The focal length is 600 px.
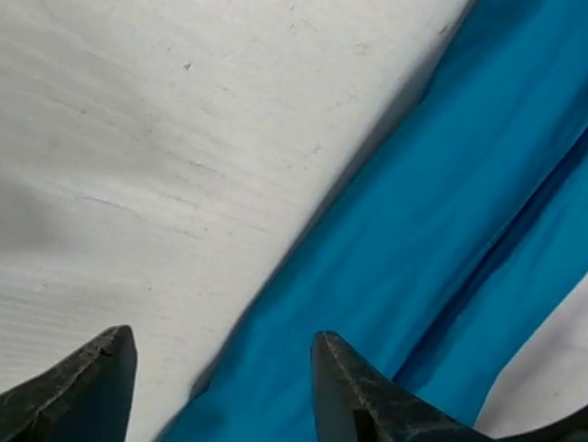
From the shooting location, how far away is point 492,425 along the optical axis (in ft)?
1.395

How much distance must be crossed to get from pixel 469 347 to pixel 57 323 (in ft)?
0.718

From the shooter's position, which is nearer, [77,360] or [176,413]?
[77,360]

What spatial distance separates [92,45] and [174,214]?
2.17 inches

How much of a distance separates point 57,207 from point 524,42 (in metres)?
0.165

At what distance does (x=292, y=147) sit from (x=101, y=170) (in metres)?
0.060

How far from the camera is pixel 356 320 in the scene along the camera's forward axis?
0.824 ft

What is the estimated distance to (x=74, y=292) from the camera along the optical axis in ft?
0.556

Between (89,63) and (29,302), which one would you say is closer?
(89,63)

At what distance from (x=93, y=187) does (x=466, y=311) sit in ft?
0.625

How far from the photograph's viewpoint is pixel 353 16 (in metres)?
0.175

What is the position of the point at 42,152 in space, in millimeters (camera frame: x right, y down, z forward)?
(-61, -17, 143)

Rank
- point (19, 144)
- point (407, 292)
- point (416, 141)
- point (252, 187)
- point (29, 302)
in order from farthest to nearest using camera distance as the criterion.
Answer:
point (407, 292) → point (416, 141) → point (252, 187) → point (29, 302) → point (19, 144)

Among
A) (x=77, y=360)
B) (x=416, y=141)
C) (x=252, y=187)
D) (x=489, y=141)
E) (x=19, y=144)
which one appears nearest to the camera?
(x=77, y=360)

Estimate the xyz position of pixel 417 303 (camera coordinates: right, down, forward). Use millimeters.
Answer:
(55, 37, 269)

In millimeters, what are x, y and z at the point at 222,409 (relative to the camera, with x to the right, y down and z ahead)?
(-28, 74, 229)

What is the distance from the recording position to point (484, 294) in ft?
0.936

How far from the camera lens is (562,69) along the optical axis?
0.787 ft

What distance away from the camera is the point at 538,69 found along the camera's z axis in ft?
0.759

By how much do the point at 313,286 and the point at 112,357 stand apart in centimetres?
11.1

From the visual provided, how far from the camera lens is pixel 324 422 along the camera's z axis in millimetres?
121

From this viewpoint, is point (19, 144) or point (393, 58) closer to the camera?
point (19, 144)

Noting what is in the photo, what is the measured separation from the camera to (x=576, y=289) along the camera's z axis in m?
0.371
